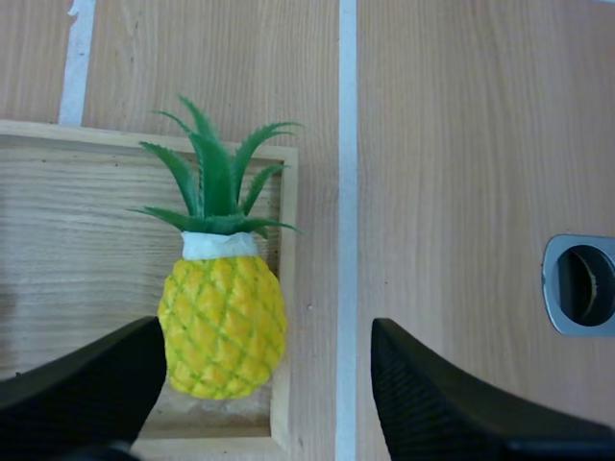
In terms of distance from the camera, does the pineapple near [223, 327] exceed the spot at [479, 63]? no
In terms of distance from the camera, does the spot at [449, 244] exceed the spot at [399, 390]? yes
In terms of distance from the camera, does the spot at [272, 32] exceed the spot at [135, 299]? yes
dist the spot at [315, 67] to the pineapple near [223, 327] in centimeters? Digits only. 17.7
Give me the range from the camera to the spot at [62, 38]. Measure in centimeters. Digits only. 21.7
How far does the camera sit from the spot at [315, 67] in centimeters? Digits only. 24.2
